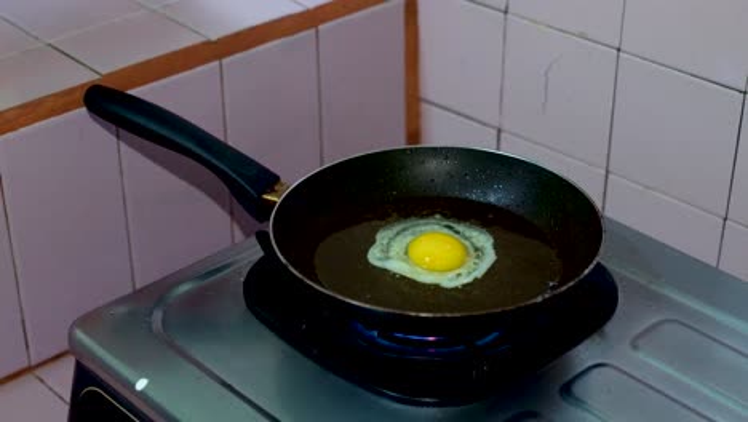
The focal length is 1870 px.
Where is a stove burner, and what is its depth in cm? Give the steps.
Position in the image: (422, 352)
Endpoints: (253, 314), (592, 333)
Size in pixels = √((592 − 253)² + (333 − 314)²) = 340 px
True size ≈ 22.0 cm
Distance from the camera = focal length × true size / size in pixels = 1870 × 22.0 / 340 = 121.0 cm
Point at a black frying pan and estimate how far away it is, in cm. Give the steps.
Position in the image: (397, 191)
Endpoints: (85, 104), (588, 267)
Size in pixels = √((588 − 85)² + (267 − 104)²) = 529 px
True size ≈ 36.9 cm
Distance from the camera = focal length × true size / size in pixels = 1870 × 36.9 / 529 = 130.4 cm
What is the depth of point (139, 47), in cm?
145.5
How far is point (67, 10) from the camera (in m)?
1.523
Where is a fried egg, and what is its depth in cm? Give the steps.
Position in the image: (433, 250)
Endpoints: (371, 246), (494, 254)
Size in pixels = √((494 − 371)² + (254 − 246)²) = 123 px
True size ≈ 8.3 cm
Distance from the camera = focal length × true size / size in pixels = 1870 × 8.3 / 123 = 126.2 cm
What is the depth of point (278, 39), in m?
1.518
